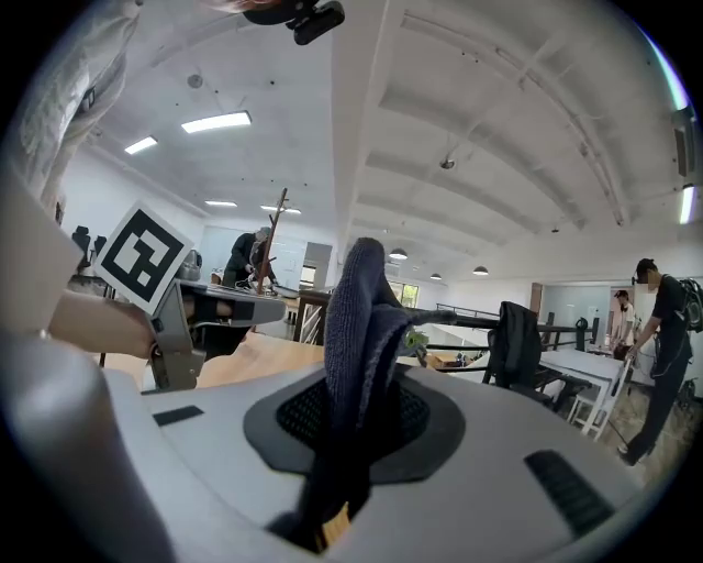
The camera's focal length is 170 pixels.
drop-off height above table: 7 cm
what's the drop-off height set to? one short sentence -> The drop-off height is 7 cm above the table.
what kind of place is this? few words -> large indoor workspace with white ceiling
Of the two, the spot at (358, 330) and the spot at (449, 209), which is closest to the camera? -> the spot at (358, 330)
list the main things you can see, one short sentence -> I can see a dark blue cloth, a black and white square marker, people, a white table, a kettle, backpacks and ceiling lights.
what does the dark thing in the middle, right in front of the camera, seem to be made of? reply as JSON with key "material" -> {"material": "knitted or woven fabric"}
